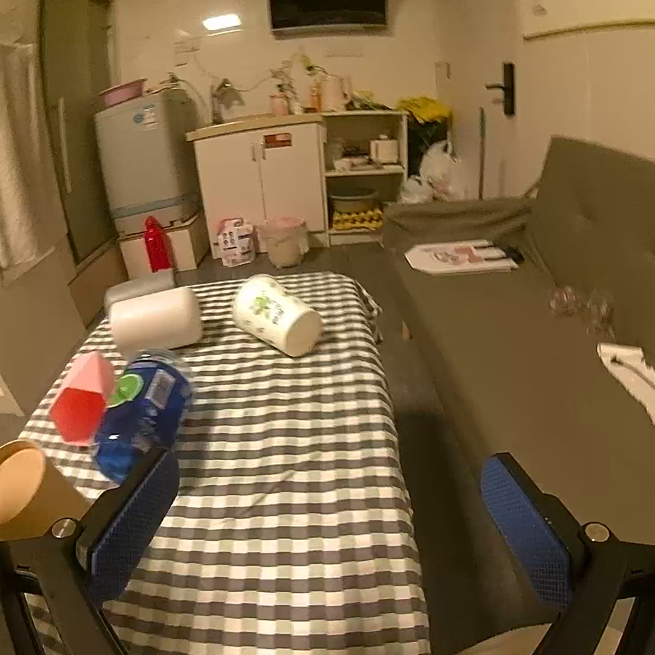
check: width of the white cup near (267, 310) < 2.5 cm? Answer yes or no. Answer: no
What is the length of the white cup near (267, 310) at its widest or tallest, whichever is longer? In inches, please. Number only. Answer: 4.0
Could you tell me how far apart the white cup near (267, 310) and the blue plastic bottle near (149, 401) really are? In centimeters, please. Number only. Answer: 15.9
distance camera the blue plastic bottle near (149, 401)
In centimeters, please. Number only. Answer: 24.5
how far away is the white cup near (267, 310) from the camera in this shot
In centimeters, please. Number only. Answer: 36.5
